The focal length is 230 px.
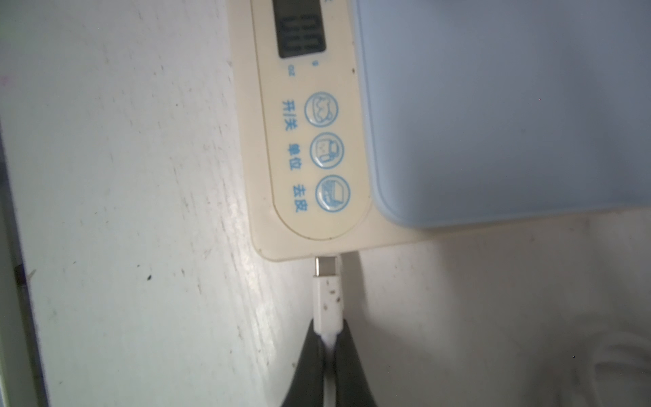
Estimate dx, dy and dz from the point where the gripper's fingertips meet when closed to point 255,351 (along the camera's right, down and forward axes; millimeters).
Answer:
(-32, 9, 3)

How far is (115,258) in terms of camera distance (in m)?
0.102

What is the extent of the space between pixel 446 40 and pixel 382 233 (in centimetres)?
6.2

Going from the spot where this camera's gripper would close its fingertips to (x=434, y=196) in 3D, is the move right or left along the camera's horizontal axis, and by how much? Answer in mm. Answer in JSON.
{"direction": "right", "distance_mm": 32}

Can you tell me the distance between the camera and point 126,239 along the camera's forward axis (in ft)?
0.336

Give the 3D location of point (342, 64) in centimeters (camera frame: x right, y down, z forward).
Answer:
(0.6, -4.9, 8.7)

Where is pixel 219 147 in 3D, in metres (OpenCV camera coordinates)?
(-0.049, -0.023, 0.103)

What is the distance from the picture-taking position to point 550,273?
0.094 m

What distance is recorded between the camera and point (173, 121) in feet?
0.342

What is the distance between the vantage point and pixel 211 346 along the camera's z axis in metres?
0.099

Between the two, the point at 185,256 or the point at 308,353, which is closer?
the point at 308,353

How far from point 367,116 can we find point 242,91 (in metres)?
0.056

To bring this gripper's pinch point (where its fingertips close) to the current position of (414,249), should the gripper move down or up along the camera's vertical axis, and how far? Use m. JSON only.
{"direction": "up", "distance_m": 0.032}

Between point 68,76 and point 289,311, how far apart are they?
147 mm

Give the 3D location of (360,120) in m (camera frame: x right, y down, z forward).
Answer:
(0.012, -0.028, 0.084)

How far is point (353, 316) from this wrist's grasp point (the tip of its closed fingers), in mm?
12

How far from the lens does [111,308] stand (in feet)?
0.332

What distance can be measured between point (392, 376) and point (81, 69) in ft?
0.631

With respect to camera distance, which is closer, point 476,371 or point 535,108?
point 535,108

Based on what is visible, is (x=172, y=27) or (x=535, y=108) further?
(x=172, y=27)

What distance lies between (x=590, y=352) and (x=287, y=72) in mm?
158

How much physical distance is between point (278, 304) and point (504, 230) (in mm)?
100

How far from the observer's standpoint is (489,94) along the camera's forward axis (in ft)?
0.236

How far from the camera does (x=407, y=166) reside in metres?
0.071

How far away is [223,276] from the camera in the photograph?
3.93 inches
